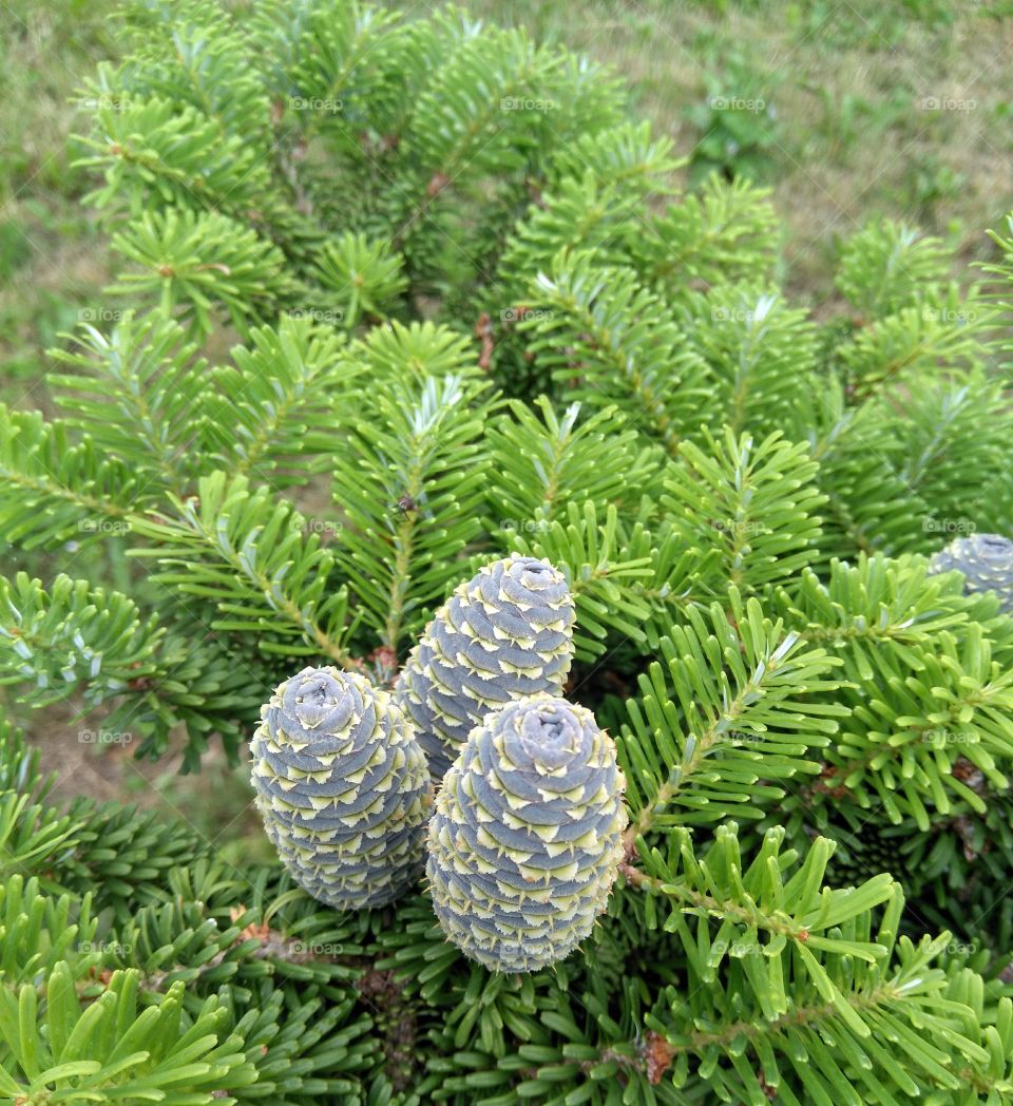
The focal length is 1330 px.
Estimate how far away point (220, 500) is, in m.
0.313
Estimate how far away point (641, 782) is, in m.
0.299
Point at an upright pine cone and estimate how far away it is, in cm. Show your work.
Location: (528, 834)
Opposite edges: (499, 969), (556, 699)
Span in pixels = sqrt((556 - 499)**2 + (969 - 699)**2) = 276 px
Physical span ~ 5.2 cm
Distance from the camera = focal length * physical span / span in pixels = 1330 * 5.2 / 276 = 25.1 cm
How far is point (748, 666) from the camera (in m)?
0.280
